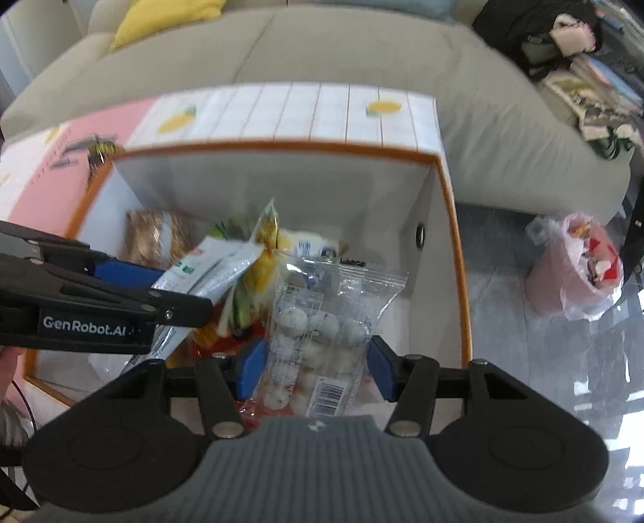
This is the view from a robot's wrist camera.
How far is pixel <480, 162> to pixel <517, 256>?
[A] 18 centimetres
[B] 9 centimetres
[C] 36 centimetres
-> C
Pixel <574, 259> — depth?
[A] 48 centimetres
[B] 75 centimetres
-> A
Estimate depth: pixel <320, 447>.
[A] 5 centimetres
[B] 8 centimetres
[C] 3 centimetres
[D] 2 centimetres
-> A
Taking depth into account, what's the distance between pixel <320, 447> and pixel <574, 259>?
[A] 15 centimetres
[B] 71 centimetres
[C] 33 centimetres
-> B
